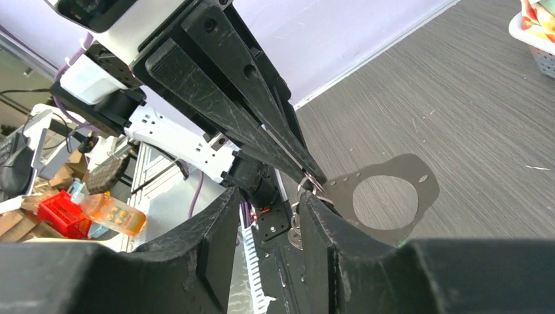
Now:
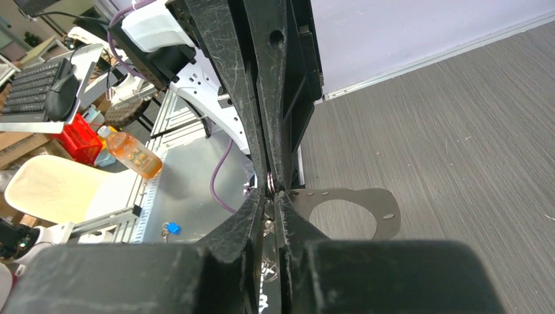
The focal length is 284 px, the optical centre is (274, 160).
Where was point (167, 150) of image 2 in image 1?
[149, 202]
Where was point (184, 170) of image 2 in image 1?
[168, 217]
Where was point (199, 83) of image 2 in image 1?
[153, 123]
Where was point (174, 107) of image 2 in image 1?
[149, 158]
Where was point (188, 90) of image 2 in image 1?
[142, 132]
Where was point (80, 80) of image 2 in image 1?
[34, 150]
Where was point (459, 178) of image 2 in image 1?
[435, 153]
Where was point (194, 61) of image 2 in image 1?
[144, 103]
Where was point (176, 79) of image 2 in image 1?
[128, 124]
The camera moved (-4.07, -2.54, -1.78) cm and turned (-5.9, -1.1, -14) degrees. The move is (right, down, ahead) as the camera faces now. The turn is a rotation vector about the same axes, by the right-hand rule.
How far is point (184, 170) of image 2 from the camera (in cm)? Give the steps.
Match in image 1: (168, 217)
Lens distortion: small
Without the rotation = (168, 217) rotated by (5.9, 1.1, 14) degrees = (168, 161)
Parallax in x = 168 - 184 = -16 px
Pixels from centre = 168 - 274 = -106 px
Depth = (focal length * move right - pixels from centre * move ahead) / parallax = (284 * (-4.07) - (-106) * (-1.78)) / (-16) = (-1155.88 - 188.68) / (-16) = -1344.56 / (-16) = 84.0 cm
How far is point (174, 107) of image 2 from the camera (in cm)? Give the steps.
Match in image 1: (149, 158)
Lens distortion: small
Without the rotation = (149, 158) rotated by (5.9, 1.1, 14) degrees = (162, 99)
Parallax in x = 162 - 174 = -12 px
Pixels from centre = 162 - 274 = -112 px
Depth = (focal length * move right - pixels from centre * move ahead) / parallax = (284 * (-4.07) - (-112) * (-1.78)) / (-12) = (-1155.88 - 199.36) / (-12) = -1355.24 / (-12) = 112.9 cm
